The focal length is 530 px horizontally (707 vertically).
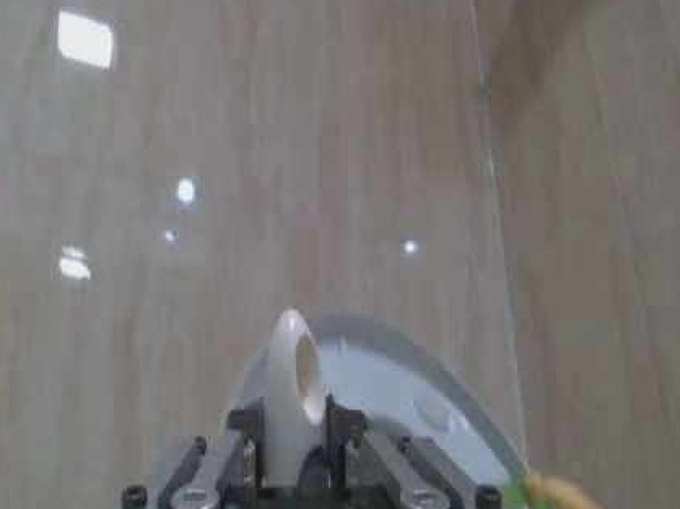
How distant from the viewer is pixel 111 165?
833 mm

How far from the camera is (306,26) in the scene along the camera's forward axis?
111.7cm

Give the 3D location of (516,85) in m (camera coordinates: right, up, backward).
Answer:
(0.377, 0.276, -1.204)

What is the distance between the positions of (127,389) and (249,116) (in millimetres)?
440

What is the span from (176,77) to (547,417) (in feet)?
2.697

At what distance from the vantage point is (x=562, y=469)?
0.967m

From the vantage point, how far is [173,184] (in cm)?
87.2

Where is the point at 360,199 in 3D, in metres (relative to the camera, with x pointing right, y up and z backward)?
(0.034, 0.080, -1.036)

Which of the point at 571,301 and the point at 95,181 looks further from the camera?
the point at 571,301

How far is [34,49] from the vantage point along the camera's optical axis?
83.4 centimetres

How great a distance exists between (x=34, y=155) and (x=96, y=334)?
0.242 meters

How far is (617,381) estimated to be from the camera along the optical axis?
900 mm

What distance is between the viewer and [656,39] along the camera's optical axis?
3.016 ft

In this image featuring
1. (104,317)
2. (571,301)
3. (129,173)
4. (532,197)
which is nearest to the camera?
(104,317)

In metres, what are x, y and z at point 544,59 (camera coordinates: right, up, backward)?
(0.411, 0.300, -1.141)

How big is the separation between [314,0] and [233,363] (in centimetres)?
64.4

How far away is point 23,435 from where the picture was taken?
0.665m

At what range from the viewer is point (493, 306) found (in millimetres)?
1089

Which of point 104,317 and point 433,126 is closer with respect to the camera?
point 104,317

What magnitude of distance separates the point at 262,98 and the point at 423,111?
374mm

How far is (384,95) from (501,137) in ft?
0.911

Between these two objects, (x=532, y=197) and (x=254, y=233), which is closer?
(x=254, y=233)

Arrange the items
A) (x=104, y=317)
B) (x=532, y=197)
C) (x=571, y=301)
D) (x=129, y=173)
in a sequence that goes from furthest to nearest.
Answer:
(x=532, y=197)
(x=571, y=301)
(x=129, y=173)
(x=104, y=317)
